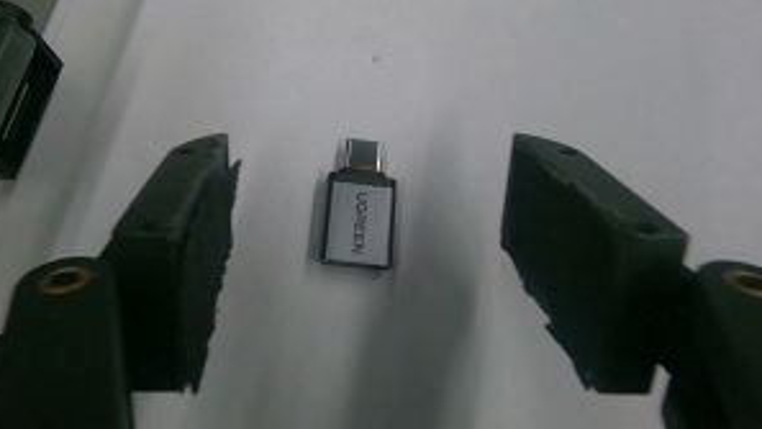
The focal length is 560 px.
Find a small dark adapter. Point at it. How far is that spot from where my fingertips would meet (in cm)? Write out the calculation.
Where the fingertips would meet: pixel (368, 178), depth ≈ 11.4 cm
Small dark adapter: pixel (360, 214), depth ≈ 11.4 cm
Forward = object depth − fingertip depth = 11.4 − 11.4 = 0.0 cm
Right of the fingertips ≈ -0.2 cm
Down from the fingertips ≈ 0.7 cm
Total distance = √(forward² + right² + down²) = √(0.0² + (-0.2)² + 0.7²) = 0.7 cm
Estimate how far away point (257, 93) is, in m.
0.129
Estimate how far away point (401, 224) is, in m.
0.122
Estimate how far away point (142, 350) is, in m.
0.067
